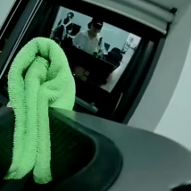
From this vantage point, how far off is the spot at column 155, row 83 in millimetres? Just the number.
701
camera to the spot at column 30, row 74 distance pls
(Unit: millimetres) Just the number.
88
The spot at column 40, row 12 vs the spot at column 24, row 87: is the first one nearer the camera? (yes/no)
No
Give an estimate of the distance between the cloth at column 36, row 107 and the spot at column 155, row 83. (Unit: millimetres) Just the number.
695
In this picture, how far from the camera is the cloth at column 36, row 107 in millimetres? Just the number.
91
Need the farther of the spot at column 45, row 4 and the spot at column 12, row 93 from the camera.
spot at column 45, row 4
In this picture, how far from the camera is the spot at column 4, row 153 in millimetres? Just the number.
81
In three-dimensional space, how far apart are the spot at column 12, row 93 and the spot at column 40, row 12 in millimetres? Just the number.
829
